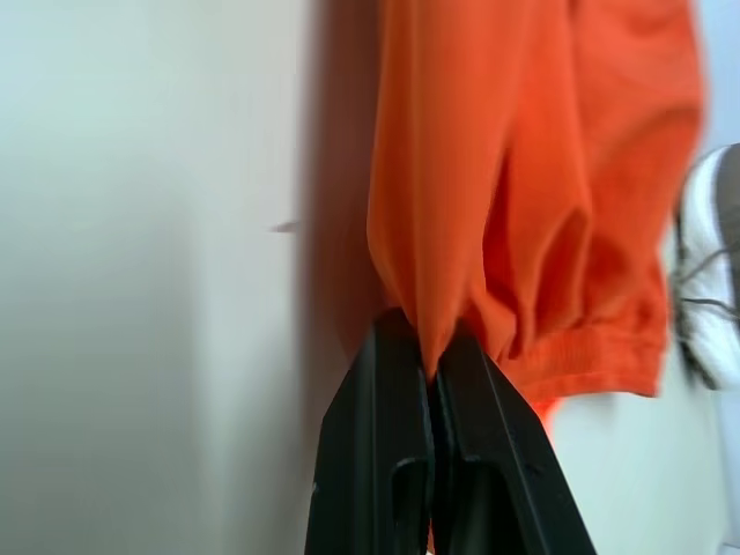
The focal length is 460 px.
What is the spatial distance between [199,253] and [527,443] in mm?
62

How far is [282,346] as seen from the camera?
9.2cm

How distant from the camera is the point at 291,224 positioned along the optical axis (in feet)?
0.316

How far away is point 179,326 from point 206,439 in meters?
0.021

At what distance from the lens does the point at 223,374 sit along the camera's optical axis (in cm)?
8.3

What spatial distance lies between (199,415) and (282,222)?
41mm

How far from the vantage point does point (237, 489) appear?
0.082 m

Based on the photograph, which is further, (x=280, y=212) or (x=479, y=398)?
(x=280, y=212)

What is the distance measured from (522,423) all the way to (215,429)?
0.052 meters

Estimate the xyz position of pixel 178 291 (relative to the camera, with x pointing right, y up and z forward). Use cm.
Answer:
(-3.2, -0.3, 7.8)

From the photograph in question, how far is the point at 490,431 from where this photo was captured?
0.062 meters

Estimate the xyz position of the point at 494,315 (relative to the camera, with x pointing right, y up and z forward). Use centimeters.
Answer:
(2.7, -0.8, 9.4)

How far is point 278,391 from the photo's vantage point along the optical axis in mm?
90

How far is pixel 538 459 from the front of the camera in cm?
6.1

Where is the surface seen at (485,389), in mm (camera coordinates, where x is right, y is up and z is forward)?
(18, -17, 68)

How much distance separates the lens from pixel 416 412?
63mm

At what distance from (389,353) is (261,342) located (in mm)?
30

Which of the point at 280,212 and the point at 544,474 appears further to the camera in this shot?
the point at 280,212

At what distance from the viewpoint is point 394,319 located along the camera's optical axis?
0.077m

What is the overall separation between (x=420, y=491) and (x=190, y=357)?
45 mm
